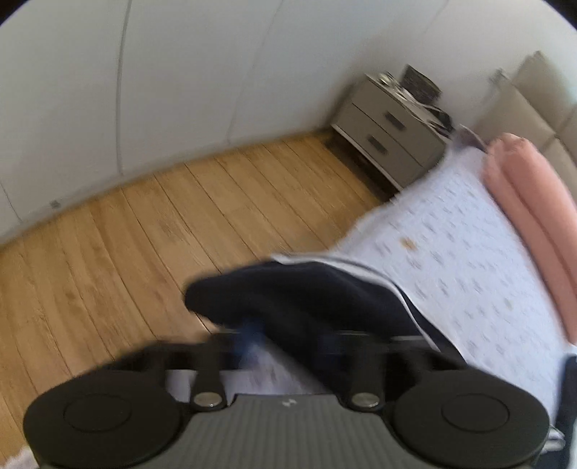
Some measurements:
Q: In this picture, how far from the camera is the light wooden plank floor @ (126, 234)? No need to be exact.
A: 0.68 metres.
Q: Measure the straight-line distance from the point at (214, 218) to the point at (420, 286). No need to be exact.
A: 0.70 metres.
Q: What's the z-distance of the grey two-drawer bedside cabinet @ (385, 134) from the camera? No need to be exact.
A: 1.13 metres.
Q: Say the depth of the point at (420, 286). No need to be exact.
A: 0.27 metres.
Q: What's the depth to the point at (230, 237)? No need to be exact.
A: 0.82 metres.
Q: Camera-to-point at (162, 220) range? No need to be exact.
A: 0.75 metres.
